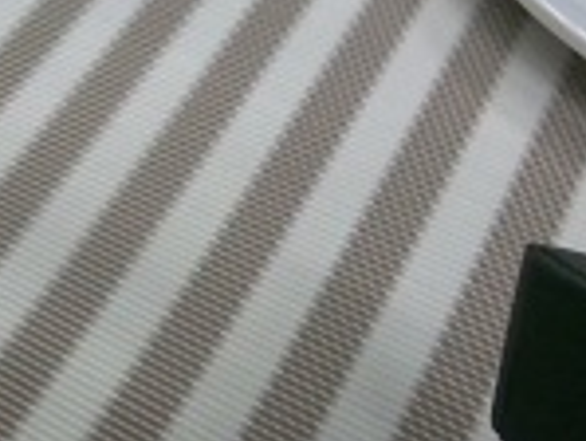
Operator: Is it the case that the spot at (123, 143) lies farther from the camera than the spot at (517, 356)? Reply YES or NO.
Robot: YES
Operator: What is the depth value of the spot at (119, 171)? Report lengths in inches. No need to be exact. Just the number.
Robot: 7
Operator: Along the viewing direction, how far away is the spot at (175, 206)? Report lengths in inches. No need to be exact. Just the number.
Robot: 7
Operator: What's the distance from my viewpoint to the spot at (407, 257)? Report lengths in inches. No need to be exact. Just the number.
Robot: 7
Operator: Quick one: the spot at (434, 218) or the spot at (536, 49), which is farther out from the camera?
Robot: spot at (536, 49)
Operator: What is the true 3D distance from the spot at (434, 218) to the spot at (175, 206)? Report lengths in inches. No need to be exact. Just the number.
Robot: 2
